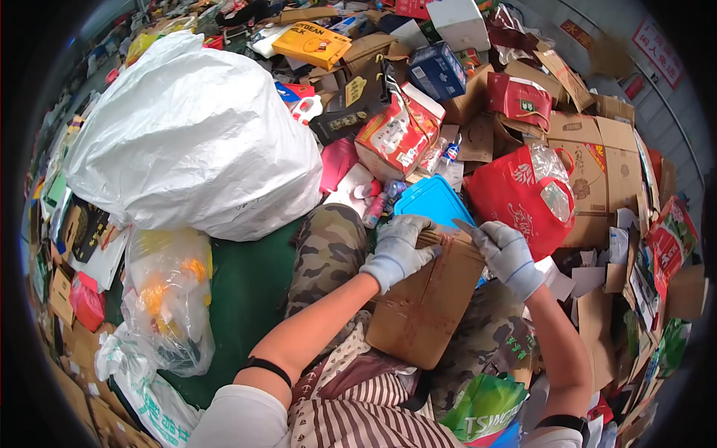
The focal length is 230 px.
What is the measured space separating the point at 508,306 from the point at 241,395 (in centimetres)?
47.6

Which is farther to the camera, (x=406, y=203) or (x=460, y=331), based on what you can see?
(x=406, y=203)

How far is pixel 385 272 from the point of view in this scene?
34.7cm

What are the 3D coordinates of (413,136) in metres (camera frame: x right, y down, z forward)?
(0.156, -0.341, 0.806)

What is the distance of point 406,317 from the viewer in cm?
42.7

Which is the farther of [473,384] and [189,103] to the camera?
[473,384]

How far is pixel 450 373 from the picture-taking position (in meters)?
0.387

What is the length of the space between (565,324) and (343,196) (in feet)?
2.671

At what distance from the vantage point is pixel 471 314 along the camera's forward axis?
44.4 centimetres

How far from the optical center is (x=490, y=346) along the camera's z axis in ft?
1.228

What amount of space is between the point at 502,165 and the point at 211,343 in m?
1.209

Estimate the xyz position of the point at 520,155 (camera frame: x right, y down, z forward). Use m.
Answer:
(0.579, -0.279, 0.727)

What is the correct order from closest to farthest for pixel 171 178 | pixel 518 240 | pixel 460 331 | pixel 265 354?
pixel 265 354
pixel 518 240
pixel 171 178
pixel 460 331

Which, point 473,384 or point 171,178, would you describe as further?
point 473,384

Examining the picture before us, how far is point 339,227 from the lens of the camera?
0.405 meters

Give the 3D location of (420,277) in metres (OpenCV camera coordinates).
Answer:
(0.091, 0.095, 0.418)

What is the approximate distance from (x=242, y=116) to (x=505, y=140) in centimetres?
107.5

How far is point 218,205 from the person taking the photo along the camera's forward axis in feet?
1.432

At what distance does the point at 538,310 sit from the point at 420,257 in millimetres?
208

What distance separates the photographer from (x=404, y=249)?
35.8 centimetres

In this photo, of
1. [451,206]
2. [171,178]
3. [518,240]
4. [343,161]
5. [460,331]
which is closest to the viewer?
[518,240]

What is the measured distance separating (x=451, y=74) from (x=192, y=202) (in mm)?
1001

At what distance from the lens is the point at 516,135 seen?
0.807m
